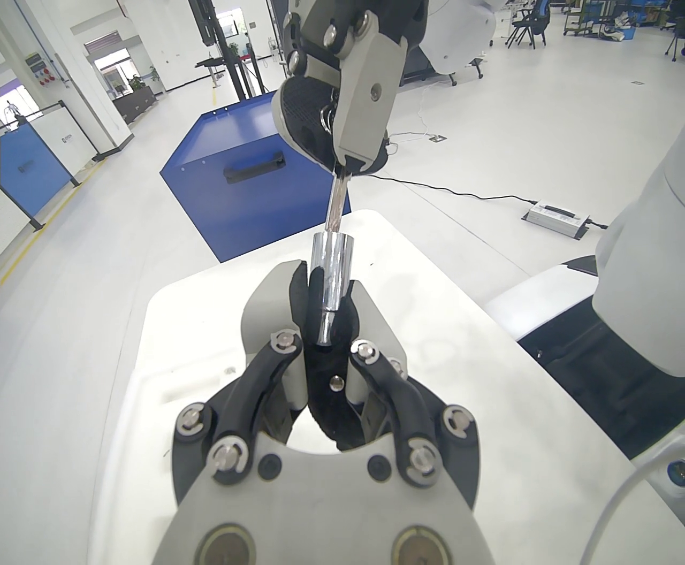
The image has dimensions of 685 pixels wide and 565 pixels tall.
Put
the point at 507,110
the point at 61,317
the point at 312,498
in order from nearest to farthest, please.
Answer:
the point at 312,498
the point at 61,317
the point at 507,110

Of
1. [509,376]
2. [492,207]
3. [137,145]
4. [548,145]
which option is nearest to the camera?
[509,376]

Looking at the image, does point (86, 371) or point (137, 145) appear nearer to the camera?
point (86, 371)

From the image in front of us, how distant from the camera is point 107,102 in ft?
14.65

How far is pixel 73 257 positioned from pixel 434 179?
10.401 feet

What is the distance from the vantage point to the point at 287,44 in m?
0.12

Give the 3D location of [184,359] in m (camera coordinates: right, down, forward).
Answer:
(-0.233, 0.118, 0.410)

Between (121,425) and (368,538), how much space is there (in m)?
0.46

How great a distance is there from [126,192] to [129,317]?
2.45 meters

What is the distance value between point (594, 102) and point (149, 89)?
797.7 cm

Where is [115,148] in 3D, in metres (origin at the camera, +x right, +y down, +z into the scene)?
(-4.093, -2.681, 4.675)

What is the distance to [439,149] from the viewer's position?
7.100 feet

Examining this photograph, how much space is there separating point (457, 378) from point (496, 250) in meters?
1.23

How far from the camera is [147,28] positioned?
15.516 ft

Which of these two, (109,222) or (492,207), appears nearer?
(492,207)

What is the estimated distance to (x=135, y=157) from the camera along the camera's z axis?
4156 millimetres

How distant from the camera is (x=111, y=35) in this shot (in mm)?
4604

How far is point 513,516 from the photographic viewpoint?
0.23 m

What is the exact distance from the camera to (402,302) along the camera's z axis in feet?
1.46

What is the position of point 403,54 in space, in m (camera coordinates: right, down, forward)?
(0.030, -0.093, 0.097)

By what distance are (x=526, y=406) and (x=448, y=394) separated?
0.09 meters

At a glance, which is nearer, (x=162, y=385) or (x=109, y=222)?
(x=162, y=385)

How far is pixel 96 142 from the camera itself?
4.48 metres
